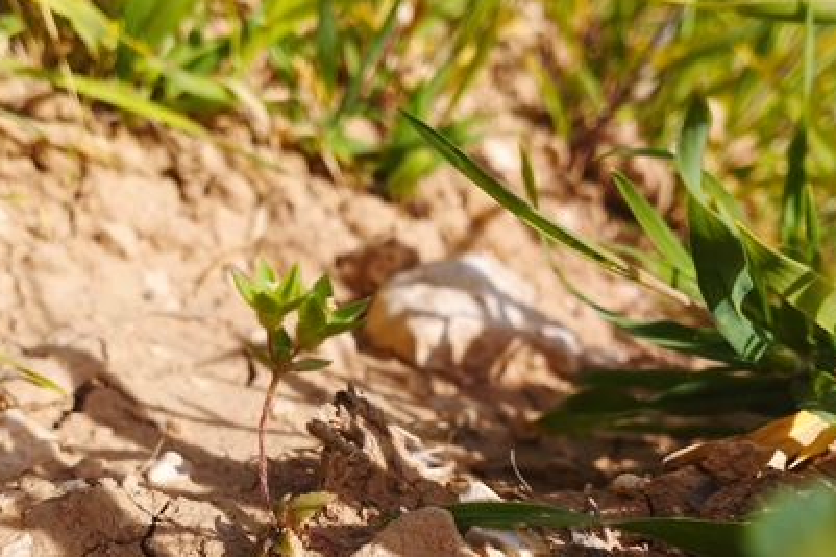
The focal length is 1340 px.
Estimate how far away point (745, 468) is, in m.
0.256
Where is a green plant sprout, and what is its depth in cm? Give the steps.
Location: (282, 366)
Opposite edges: (282, 553), (294, 265)
Span in the image = √((294 − 282)² + (553 − 265)²) = 288 px
True span ≈ 5.0 cm
Depth = focal length × true span ÷ span in the image = 1340 × 5.0 ÷ 288 = 23.3 cm
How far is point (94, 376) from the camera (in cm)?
29.1
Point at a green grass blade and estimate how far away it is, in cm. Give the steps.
Location: (661, 528)
Opposite edges: (447, 505), (743, 541)
Span in the image = √((743 − 447)² + (541 − 505)²) = 298 px
True span ≈ 5.0 cm
Depth = focal length × true span ÷ span in the image = 1340 × 5.0 ÷ 298 = 22.5 cm
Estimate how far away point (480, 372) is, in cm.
33.1
